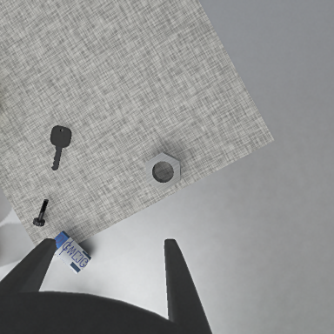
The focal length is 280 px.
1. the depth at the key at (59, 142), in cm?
Close to 34 cm.
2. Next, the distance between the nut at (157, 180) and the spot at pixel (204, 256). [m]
Around 0.11 m, point to point.
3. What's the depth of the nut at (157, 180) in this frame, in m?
I'd say 0.32 m.
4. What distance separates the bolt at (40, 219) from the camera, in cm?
Around 35 cm.
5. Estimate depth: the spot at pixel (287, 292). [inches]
Approximately 13 in.
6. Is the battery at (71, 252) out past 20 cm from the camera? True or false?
true
